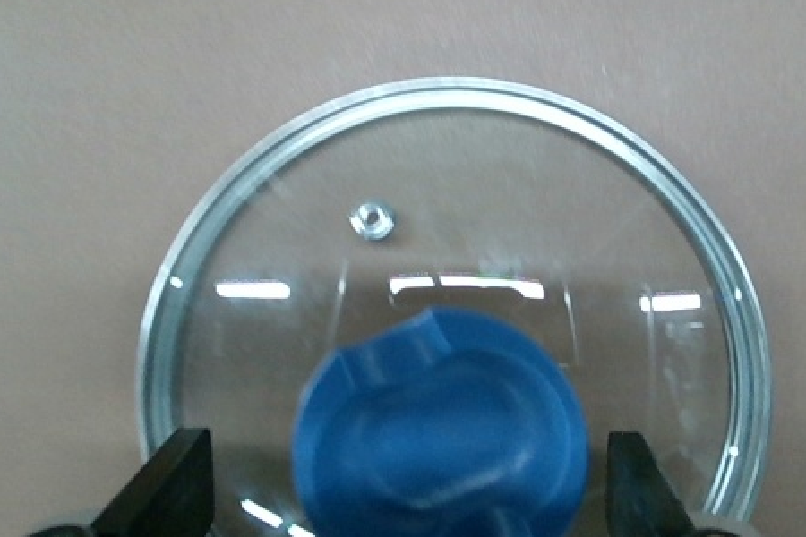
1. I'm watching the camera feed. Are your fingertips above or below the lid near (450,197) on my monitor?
Below
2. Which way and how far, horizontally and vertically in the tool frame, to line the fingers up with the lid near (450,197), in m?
Right 0.009 m, up 0.056 m
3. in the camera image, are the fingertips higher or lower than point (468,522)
Higher
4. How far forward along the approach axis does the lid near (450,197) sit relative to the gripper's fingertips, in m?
About 0.035 m
